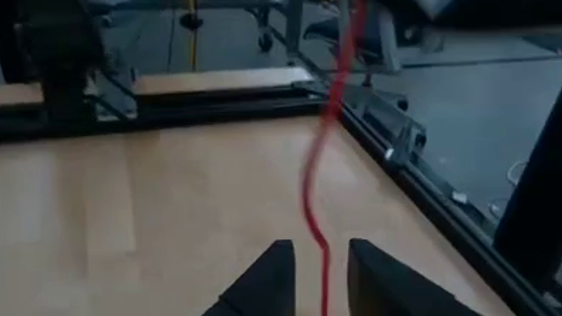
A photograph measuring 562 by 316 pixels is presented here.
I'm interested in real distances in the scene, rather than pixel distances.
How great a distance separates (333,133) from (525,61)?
3548 mm

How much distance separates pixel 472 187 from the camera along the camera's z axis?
2032 mm

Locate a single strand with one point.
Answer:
[306,197]

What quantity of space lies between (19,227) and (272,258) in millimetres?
424

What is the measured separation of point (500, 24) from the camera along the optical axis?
0.074 meters

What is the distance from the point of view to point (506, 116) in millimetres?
2682

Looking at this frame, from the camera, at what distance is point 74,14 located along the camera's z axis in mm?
513

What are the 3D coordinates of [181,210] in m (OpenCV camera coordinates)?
(-0.102, 0.054, 0.473)

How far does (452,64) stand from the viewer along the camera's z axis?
3.413 meters

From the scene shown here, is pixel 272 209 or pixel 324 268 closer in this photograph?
pixel 324 268

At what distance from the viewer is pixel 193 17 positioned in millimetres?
1267

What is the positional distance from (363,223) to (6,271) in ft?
1.100

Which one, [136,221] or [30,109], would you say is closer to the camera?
[136,221]

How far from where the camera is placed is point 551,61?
11.953ft

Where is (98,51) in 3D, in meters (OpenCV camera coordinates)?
(-0.216, -0.125, 0.547)

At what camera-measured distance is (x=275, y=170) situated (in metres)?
0.549

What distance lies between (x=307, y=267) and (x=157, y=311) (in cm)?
13.8

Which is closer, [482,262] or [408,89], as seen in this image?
[482,262]
